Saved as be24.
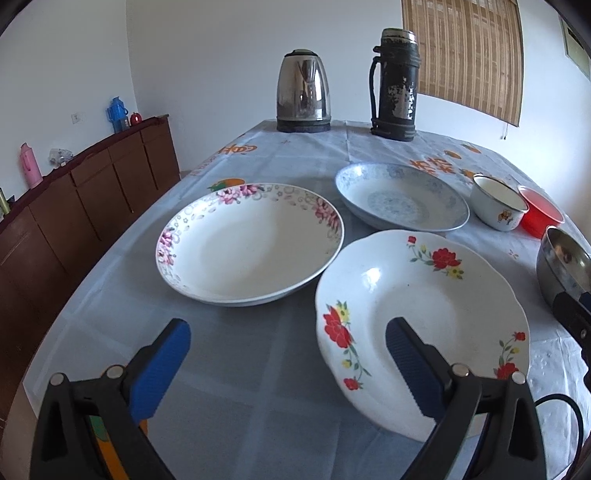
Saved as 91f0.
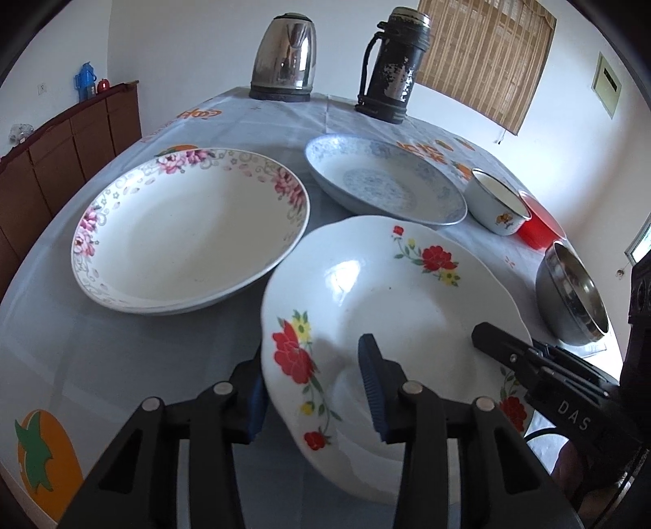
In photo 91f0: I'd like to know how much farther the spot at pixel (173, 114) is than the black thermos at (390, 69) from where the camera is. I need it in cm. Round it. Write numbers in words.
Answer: one hundred fourteen centimetres
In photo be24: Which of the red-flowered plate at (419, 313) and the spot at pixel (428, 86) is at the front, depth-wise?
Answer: the red-flowered plate at (419, 313)
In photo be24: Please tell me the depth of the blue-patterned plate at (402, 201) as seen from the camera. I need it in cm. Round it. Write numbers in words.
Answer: thirty centimetres
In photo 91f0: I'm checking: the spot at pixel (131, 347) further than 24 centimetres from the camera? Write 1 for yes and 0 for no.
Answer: 0
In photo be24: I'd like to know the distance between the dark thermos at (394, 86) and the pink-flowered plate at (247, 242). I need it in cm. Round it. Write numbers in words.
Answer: fifty-eight centimetres
